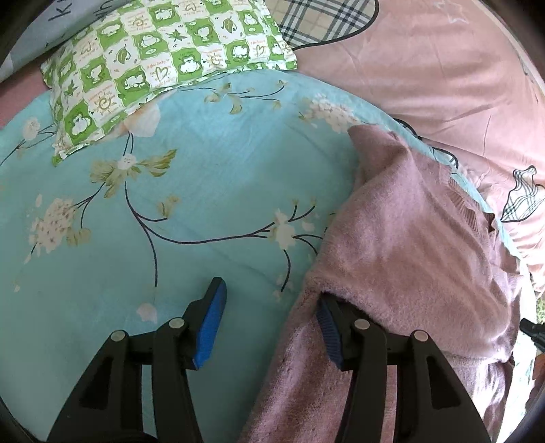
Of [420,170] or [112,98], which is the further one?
[420,170]

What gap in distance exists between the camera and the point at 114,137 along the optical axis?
163mm

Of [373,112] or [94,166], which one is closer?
[94,166]

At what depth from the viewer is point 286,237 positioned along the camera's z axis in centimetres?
15.2

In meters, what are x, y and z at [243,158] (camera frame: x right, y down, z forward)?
(-0.022, -0.061, 0.173)

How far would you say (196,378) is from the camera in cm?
8.9

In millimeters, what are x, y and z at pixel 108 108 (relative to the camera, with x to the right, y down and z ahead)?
(-178, -134, 153)

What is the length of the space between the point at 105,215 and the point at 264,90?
22.0 cm

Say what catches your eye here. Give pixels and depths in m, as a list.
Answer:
- pink fleece garment (408, 245): 0.143 m
- turquoise floral sheet (191, 191): 0.151 m

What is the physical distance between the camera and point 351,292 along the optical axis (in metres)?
0.100

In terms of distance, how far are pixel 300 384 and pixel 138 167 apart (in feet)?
0.652

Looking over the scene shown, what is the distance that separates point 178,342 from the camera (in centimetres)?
6.6

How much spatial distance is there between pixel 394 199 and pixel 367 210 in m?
0.036

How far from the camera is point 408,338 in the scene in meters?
0.065

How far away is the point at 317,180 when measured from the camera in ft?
0.589

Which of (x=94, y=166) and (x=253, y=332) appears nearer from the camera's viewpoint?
(x=253, y=332)

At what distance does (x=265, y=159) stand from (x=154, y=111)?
0.141 metres

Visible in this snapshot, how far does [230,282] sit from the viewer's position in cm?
12.5
